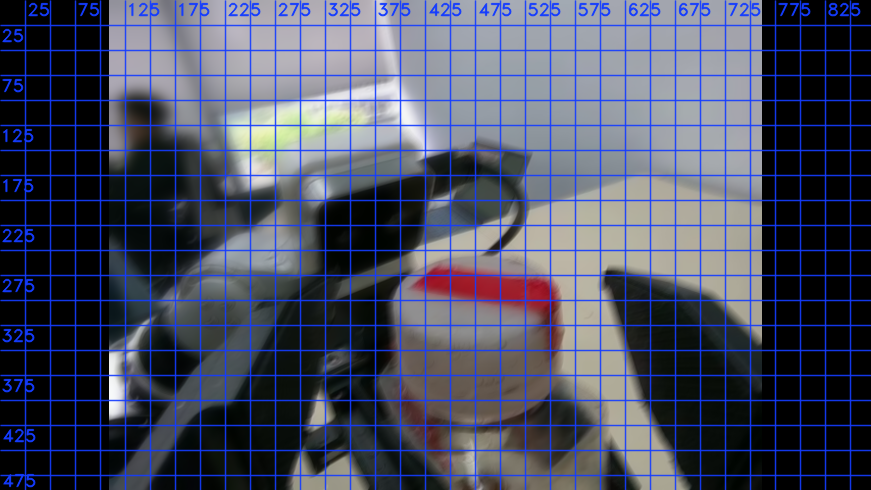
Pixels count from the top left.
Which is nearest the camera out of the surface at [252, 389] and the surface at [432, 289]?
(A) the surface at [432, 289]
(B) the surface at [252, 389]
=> B
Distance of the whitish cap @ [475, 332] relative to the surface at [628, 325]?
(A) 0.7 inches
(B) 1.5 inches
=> B
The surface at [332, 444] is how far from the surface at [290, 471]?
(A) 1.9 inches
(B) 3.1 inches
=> B
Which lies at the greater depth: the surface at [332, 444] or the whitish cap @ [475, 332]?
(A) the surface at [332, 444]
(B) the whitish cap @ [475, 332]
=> A
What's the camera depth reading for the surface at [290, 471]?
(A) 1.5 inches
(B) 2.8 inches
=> B
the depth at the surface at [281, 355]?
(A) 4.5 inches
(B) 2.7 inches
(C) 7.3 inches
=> B
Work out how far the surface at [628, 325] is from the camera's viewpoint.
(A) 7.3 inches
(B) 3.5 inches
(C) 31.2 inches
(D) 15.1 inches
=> B
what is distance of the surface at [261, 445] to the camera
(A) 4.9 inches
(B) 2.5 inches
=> B
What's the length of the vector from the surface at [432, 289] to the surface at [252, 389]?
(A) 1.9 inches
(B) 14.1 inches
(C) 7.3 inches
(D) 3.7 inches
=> A
